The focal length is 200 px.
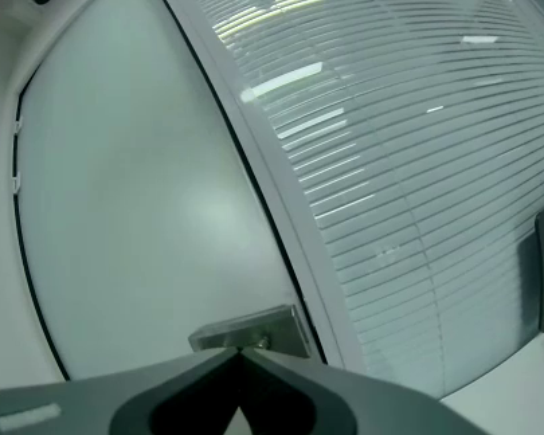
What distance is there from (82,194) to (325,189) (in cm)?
55.3

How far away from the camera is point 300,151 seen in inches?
12.56

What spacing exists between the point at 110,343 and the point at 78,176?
1.461 feet

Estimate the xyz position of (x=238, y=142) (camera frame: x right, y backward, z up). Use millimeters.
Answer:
(-55, -345, 130)

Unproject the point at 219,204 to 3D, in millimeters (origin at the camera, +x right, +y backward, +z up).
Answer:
(-89, -341, 23)

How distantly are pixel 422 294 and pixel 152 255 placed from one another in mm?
489

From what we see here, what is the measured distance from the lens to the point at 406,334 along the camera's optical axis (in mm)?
282

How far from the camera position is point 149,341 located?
1.100ft

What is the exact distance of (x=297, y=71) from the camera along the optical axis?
1.080 feet

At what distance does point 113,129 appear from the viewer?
15.01 inches

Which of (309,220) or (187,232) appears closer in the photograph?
(309,220)

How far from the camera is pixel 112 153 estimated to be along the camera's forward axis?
1.235 ft

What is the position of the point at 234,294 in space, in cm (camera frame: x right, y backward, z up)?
(-6.3, -32.5, -13.2)

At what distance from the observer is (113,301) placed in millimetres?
352

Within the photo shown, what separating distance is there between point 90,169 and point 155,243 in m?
0.280

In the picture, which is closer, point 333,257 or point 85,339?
point 333,257

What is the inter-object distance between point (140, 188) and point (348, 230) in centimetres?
39.1

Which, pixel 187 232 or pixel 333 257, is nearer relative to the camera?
pixel 333 257

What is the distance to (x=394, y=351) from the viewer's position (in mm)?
281

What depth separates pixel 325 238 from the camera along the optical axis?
30.5cm

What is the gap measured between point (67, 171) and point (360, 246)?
0.719 m
